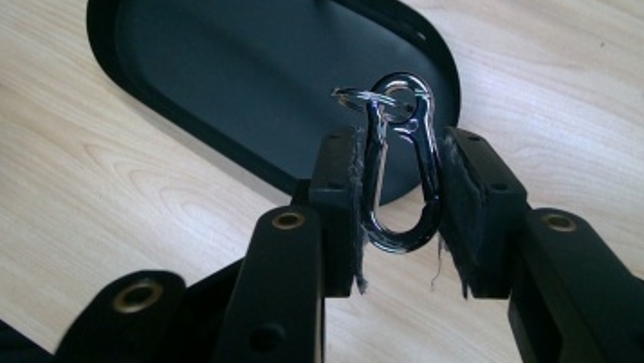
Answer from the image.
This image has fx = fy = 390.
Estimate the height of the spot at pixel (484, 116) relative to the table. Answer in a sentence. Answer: Relative to the table, the height of the spot at pixel (484, 116) is 0.0 inches.
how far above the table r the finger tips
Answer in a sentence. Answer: The tool tip's height over the table is 6.8 inches.
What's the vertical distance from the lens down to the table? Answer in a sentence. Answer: The camera is 11.2 inches above the table.
